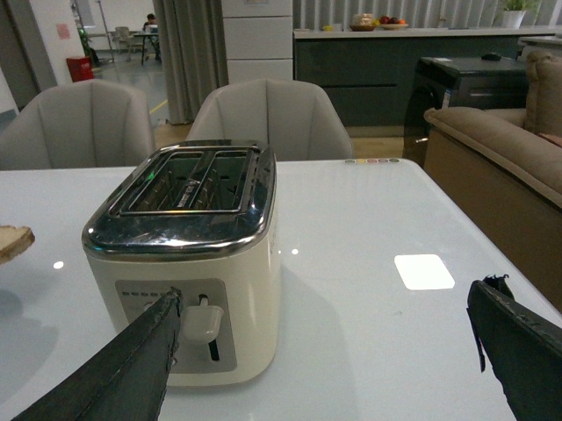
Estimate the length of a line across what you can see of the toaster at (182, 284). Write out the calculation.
Real size ≈ 27.1 cm
Endpoints: (176, 144), (187, 385)
Apparent size = √((187 - 176)² + (385 - 144)²) = 241 px
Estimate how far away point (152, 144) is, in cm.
96.9
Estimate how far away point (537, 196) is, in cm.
100.1
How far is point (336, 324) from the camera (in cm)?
42.6
